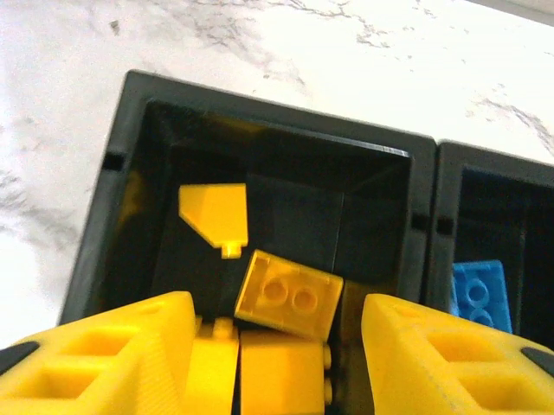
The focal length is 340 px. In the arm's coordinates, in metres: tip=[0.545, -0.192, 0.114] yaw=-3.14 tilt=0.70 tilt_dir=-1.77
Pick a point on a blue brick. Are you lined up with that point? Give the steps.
Blue brick: at (479, 297)
Spot straight below the gripper: (254, 291)
Offset right in the picture ≈ 0.121 m
Offset up in the picture ≈ -0.004 m
Picture right, in the arm's axes = (cos(yaw), sin(yaw)) = (cos(-3.14), sin(-3.14)) = (-1.000, -0.002)
Picture up, in the arm's axes = (-sin(yaw), cos(yaw)) = (0.002, -1.000)
Move = offset right * picture right + offset up * picture up = 0.121 * (-1.000, -0.002) + (-0.004) * (0.002, -1.000) = (-0.121, 0.004) m
New position = tip + move = (0.545, -0.192) + (-0.121, 0.004) = (0.424, -0.188) m
Distance to move = sqrt((-0.121)^2 + 0.004^2) = 0.121 m
Lined up (within 0.02 m)? 0.121 >= 0.02, so no
